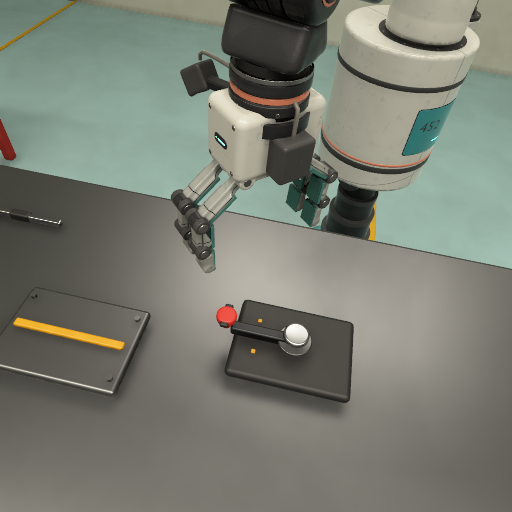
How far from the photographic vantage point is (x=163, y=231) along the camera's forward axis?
714 mm

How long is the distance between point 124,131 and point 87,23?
1655mm

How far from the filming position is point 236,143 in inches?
11.89

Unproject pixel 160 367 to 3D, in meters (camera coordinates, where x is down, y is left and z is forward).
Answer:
(0.152, 0.130, 0.549)

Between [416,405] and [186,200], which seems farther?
[416,405]

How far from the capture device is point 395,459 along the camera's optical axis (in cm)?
49.6

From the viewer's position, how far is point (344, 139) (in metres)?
0.979

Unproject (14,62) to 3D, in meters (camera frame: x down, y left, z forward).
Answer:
(-1.348, 1.683, 2.802)

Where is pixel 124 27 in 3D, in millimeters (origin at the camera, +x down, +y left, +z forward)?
(-1900, 1093, 3342)

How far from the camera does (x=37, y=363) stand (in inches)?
20.33

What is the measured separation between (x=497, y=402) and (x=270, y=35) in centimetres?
55.8

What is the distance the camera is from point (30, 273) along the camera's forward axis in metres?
0.632

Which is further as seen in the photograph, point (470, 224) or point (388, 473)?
point (470, 224)

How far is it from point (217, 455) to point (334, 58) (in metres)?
3.430

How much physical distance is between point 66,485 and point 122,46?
11.004 feet

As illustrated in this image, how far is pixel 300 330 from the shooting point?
1.780 ft

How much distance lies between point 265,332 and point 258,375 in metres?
0.057

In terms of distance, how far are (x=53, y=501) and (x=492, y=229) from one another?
87.22 inches

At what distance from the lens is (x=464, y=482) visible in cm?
48.6

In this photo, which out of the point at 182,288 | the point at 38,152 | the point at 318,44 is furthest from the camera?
the point at 38,152

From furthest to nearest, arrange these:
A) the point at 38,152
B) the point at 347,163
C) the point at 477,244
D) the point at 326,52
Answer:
1. the point at 326,52
2. the point at 38,152
3. the point at 477,244
4. the point at 347,163

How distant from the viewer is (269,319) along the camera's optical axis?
58.6cm

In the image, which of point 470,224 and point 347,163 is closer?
point 347,163
